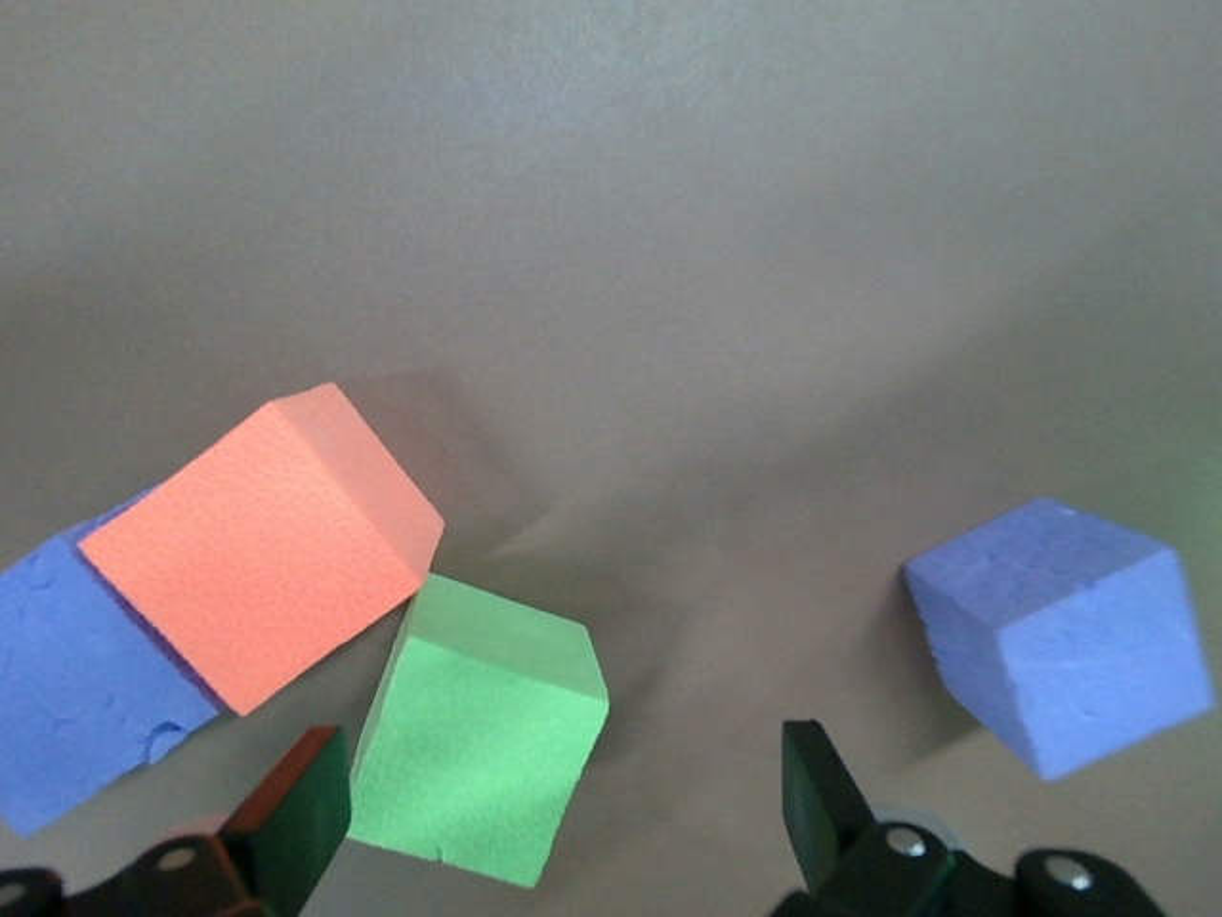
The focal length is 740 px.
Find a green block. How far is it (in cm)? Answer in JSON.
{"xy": [480, 734], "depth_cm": 19.9}
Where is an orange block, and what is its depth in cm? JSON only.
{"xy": [258, 543], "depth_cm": 18.0}
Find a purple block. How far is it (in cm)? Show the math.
Position in the image: (77, 677)
Opposite edges: (37, 549), (117, 778)
Size in the image = √((117 − 37)² + (778 − 549)²) = 243 px
Actual size ≈ 6.4 cm
Distance = focal length × actual size / size in the image = 740 × 6.4 / 243 = 19.5 cm
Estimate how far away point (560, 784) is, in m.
0.205
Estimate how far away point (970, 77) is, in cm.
24.0
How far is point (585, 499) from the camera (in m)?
0.254
